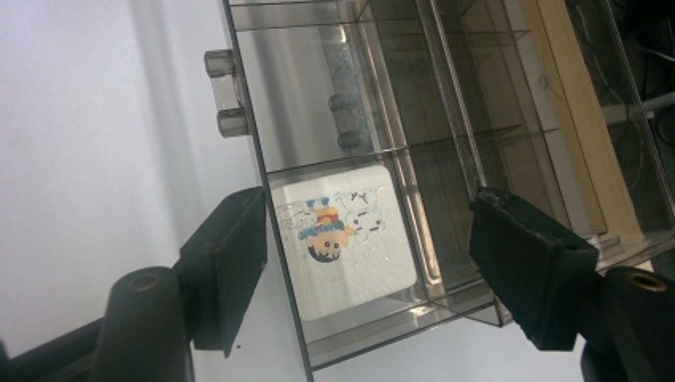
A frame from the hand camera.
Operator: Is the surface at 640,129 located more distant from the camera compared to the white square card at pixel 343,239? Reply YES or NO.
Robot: YES
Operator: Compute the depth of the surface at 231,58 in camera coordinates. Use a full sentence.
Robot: The picture puts the surface at 231,58 at a depth of 13.6 centimeters.
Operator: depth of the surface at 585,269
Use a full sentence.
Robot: The estimated depth of the surface at 585,269 from the camera is 6.3 centimeters.
